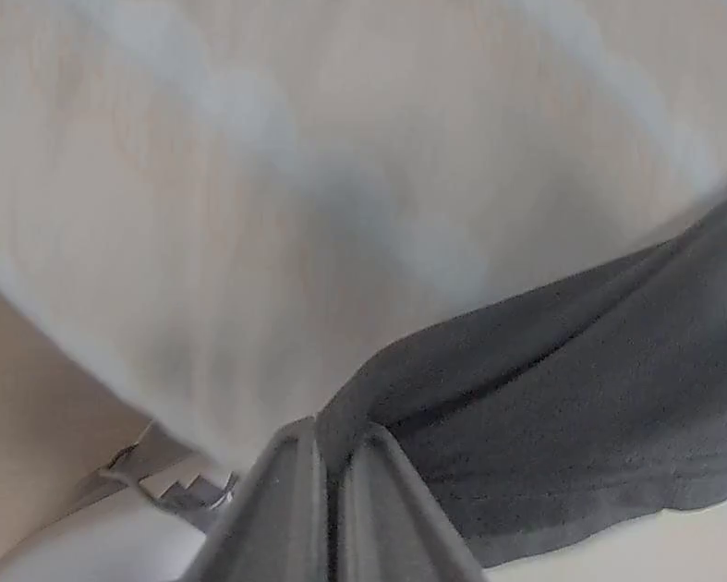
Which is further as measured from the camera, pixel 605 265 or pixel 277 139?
pixel 605 265

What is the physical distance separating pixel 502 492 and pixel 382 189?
8.9cm

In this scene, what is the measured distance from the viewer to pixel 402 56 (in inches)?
4.12

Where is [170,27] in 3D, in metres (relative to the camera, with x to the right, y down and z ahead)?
(-0.044, -0.058, 0.092)

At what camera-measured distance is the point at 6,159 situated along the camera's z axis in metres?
0.090

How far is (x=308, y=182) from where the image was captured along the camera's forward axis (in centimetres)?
10.4

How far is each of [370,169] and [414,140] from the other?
0.50 inches

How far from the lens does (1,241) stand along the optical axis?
0.316 ft

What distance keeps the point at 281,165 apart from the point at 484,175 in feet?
0.161

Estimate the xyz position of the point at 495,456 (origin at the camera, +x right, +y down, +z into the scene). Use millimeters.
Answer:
(34, 44, 125)

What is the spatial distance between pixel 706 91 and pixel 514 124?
0.080m

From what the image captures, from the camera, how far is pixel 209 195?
10.0cm

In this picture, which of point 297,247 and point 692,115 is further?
point 692,115

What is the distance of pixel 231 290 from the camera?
10.5 cm

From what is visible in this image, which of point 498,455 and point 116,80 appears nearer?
point 116,80

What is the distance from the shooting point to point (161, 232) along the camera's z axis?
0.328 feet

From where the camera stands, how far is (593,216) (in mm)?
122

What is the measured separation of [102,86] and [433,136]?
0.078 metres

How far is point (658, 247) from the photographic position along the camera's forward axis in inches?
5.03

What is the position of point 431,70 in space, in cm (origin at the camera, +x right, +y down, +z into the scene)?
(1.7, -5.2, 10.7)

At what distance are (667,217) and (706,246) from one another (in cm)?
1.4
